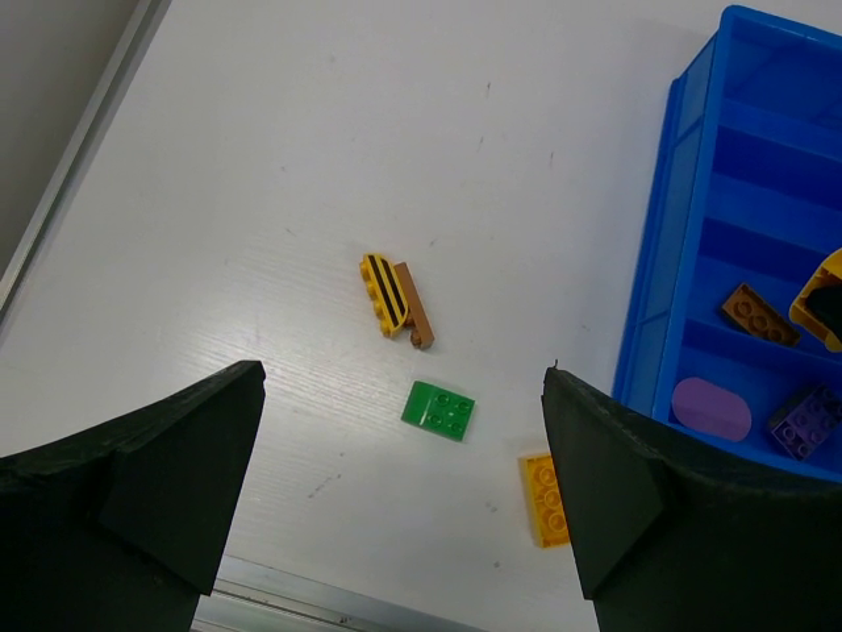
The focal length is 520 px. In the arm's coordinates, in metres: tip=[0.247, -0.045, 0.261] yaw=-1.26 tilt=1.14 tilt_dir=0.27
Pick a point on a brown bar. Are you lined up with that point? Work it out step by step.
Brown bar: at (422, 336)
Where the gripper would land if lowered straight down: (378, 426)
Offset right in the image ≈ 0.029 m
Offset up in the image ≈ 0.064 m
Image right, in the arm's axes = (cos(yaw), sin(yaw)) = (cos(-1.26), sin(-1.26)) = (0.306, -0.952)
Image up, in the arm's axes = (-sin(yaw), cos(yaw)) = (0.952, 0.306)
Move = offset right × image right + offset up × image up = 0.029 × (0.306, -0.952) + 0.064 × (0.952, 0.306) = (0.070, -0.008) m
Goal = tip + move = (0.247, -0.045) + (0.070, -0.008) = (0.317, -0.053) m
Length of the move = √(0.070² + (-0.008)²) = 0.070 m
Lined up (within 0.02 m)? 0.070 ≥ 0.02, so no
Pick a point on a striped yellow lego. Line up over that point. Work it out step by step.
Striped yellow lego: at (384, 289)
Where the gripper would land if lowered straight down: (378, 426)
Offset right in the image ≈ 0.000 m
Offset up in the image ≈ 0.099 m
Image right, in the arm's axes = (cos(yaw), sin(yaw)) = (cos(-1.26), sin(-1.26)) = (0.306, -0.952)
Image up, in the arm's axes = (-sin(yaw), cos(yaw)) = (0.952, 0.306)
Move = offset right × image right + offset up × image up = 0.000 × (0.306, -0.952) + 0.099 × (0.952, 0.306) = (0.094, 0.030) m
Goal = tip + move = (0.247, -0.045) + (0.094, 0.030) = (0.341, -0.015) m
Length of the move = √(0.094² + 0.030²) = 0.099 m
Lined up before the move (within 0.02 m)? 0.099 ≥ 0.02, so no
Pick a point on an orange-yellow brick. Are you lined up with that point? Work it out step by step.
Orange-yellow brick: at (545, 507)
Where the gripper would land if lowered straight down: (378, 426)
Offset right in the image ≈ 0.120 m
Offset up in the image ≈ -0.055 m
Image right, in the arm's axes = (cos(yaw), sin(yaw)) = (cos(-1.26), sin(-1.26)) = (0.306, -0.952)
Image up, in the arm's axes = (-sin(yaw), cos(yaw)) = (0.952, 0.306)
Move = offset right × image right + offset up × image up = 0.120 × (0.306, -0.952) + (-0.055) × (0.952, 0.306) = (-0.016, -0.131) m
Goal = tip + move = (0.247, -0.045) + (-0.016, -0.131) = (0.231, -0.176) m
Length of the move = √((-0.016)² + (-0.131)²) = 0.132 m
Lined up (within 0.02 m)? 0.132 ≥ 0.02, so no
